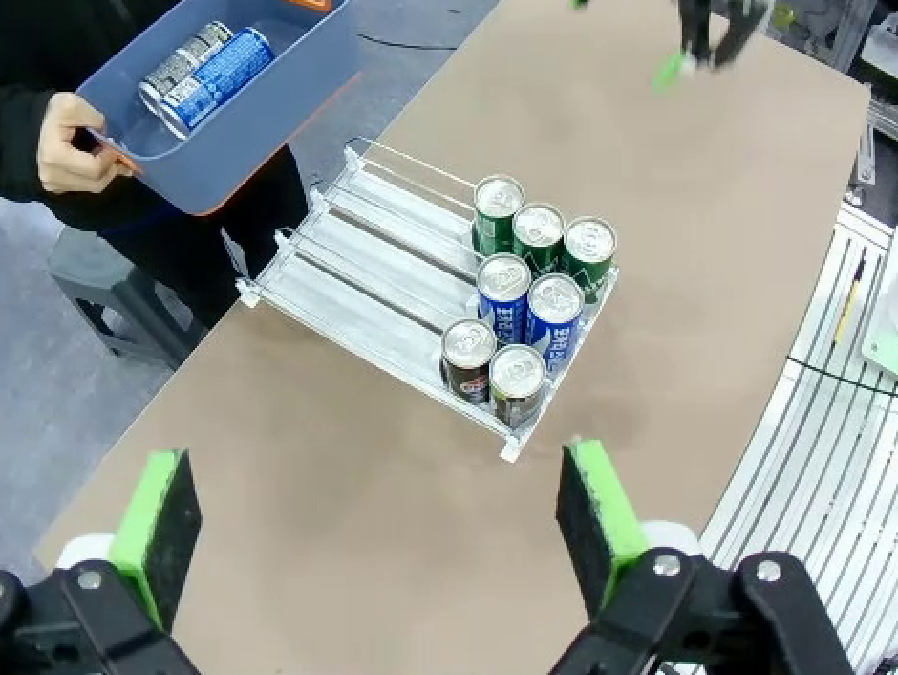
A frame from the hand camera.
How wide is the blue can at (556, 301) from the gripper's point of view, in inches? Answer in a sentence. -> The blue can at (556, 301) is roughly 1.9 in across.
